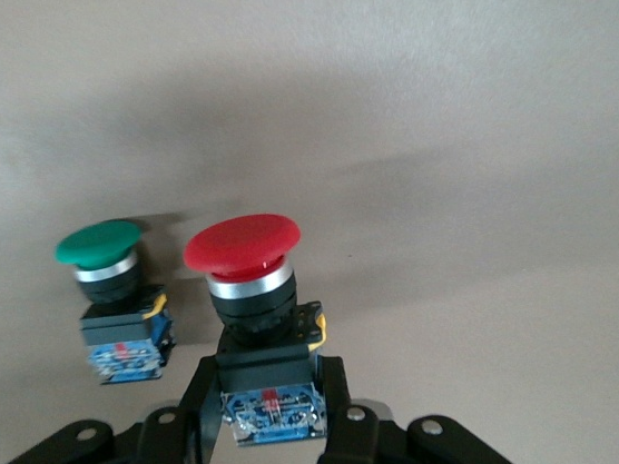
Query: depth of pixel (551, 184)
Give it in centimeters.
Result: 21.1 centimeters.
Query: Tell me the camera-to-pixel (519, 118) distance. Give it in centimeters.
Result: 20.0 centimeters.
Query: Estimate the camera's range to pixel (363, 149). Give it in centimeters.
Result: 20.6 centimeters.
